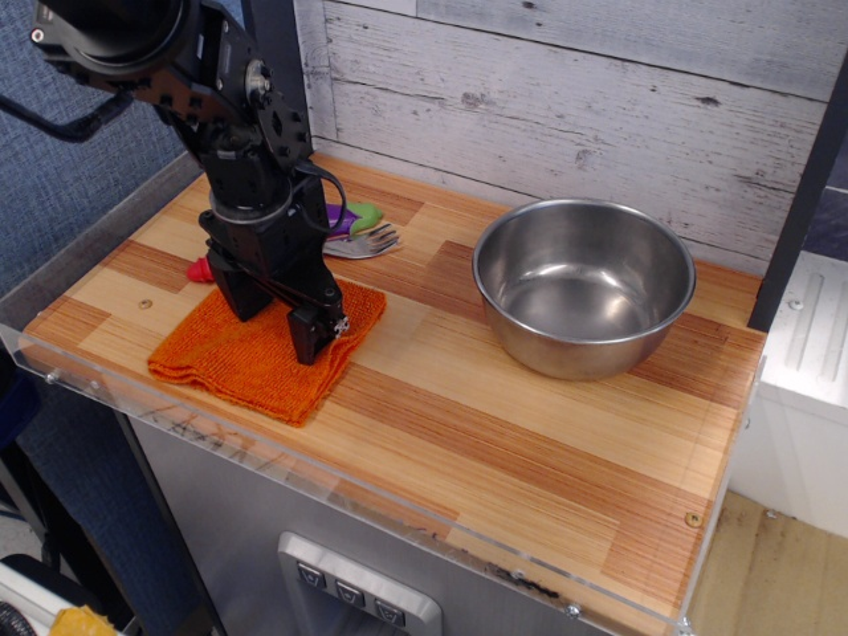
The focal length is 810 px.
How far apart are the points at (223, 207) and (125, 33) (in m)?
0.126
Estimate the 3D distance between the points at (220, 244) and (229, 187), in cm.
6.6
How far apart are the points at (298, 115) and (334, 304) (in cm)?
9.2
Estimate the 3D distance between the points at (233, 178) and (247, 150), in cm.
1.9
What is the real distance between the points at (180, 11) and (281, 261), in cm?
16.4
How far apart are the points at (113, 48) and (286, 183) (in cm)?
13.5
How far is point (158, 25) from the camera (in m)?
0.261
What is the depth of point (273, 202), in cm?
38.0
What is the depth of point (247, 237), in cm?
39.7
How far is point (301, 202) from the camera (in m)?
0.399
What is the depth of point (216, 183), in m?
0.373
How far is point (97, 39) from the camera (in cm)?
26.4
